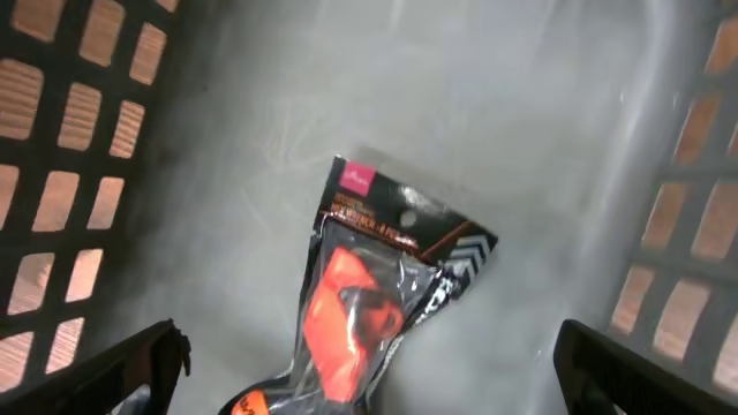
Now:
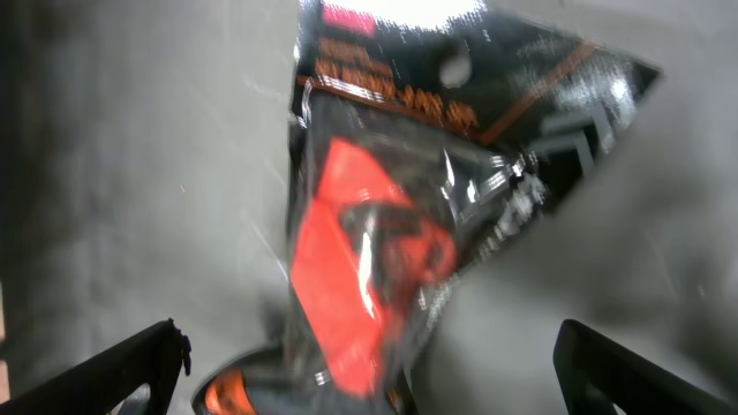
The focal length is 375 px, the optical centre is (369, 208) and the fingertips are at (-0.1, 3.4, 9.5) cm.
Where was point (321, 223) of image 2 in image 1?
[326, 296]
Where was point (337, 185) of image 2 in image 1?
[337, 274]
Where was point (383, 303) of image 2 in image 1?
[360, 347]
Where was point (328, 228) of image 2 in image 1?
[330, 299]
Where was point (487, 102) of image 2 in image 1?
[424, 237]
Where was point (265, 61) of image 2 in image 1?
[298, 196]
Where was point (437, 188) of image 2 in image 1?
[394, 282]
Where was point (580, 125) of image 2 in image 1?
[469, 255]
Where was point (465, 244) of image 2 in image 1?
[408, 315]
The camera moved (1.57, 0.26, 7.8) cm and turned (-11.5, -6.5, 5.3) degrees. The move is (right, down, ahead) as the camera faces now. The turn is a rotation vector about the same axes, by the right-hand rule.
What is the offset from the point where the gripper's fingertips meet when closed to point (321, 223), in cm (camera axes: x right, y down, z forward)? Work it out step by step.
Match in image 1: (326, 296)
Lens distortion: small
Corrected for the turn = (326, 296) rotated by (11.5, 6.5, -5.3) degrees = (374, 220)
Parallax in x = 374 − 321 = 53 px
Pixels from centre = 374 − 369 = 5 px
Depth = (focal length × move right − pixels from centre × move ahead) ÷ parallax = (375 × 1.57 − 5 × 7.8) ÷ 53 = (588.75 − 39) ÷ 53 = 549.75 ÷ 53 = 10.4 cm
Right of the camera = (x − centre x) × depth ÷ focal length = (321 − 369) × 10.4 ÷ 375 = -1.3 cm
Down from the camera = (y − centre y) × depth ÷ focal length = (223 − 208) × 10.4 ÷ 375 = 0.4 cm
Offset = (right, down, depth) − fingertips = (-1.3, 0.4, 10.4) − (-0.1, 3.4, 9.5) = (-1.2, -3.0, 0.9) cm
Between the fingers? no
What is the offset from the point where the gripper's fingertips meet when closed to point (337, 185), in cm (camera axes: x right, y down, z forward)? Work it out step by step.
Match in image 1: (337, 274)
Lens distortion: small
Corrected for the turn = (337, 274) rotated by (11.5, 6.5, -5.3) degrees = (383, 199)
Parallax in x = 383 − 337 = 46 px
Pixels from centre = 383 − 369 = 14 px
Depth = (focal length × move right − pixels from centre × move ahead) ÷ parallax = (375 × 1.57 − 14 × 7.8) ÷ 46 = (588.75 − 109.2) ÷ 46 = 479.55 ÷ 46 = 10.4 cm
Right of the camera = (x − centre x) × depth ÷ focal length = (337 − 369) × 10.4 ÷ 375 = -0.9 cm
Down from the camera = (y − centre y) × depth ÷ focal length = (185 − 208) × 10.4 ÷ 375 = -0.6 cm
Offset = (right, down, depth) − fingertips = (-0.9, -0.6, 10.4) − (-0.1, 3.4, 9.5) = (-0.8, -4.0, 0.9) cm
Between the fingers? no
